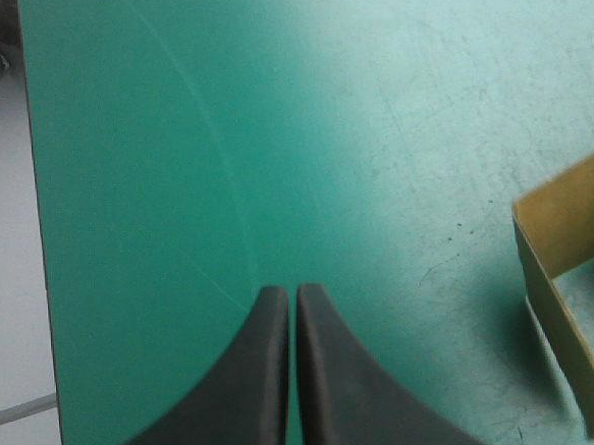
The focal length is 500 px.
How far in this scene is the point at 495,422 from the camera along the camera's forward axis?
14.45 inches

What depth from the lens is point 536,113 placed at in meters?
0.404

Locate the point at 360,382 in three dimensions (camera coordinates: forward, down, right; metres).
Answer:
(0.078, 0.024, 0.009)

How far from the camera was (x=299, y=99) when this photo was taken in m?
0.449

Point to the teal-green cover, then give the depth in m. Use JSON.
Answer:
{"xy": [221, 123], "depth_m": 0.460}

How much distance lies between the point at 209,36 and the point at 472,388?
1.259ft

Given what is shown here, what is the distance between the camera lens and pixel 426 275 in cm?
39.5

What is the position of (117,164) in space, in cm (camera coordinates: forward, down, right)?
(47.4, -5.5, -17.0)

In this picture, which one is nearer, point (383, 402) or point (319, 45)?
point (383, 402)

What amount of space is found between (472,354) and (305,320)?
31.6cm

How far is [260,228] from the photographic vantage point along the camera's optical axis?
1.413 feet

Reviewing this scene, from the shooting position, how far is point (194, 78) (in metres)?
0.477

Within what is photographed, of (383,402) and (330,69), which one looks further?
(330,69)

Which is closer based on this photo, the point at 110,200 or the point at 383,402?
the point at 383,402

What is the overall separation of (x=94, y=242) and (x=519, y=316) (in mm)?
359

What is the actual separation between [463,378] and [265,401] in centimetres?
34.0

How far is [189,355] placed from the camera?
421 millimetres

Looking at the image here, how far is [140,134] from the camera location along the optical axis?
0.476 metres
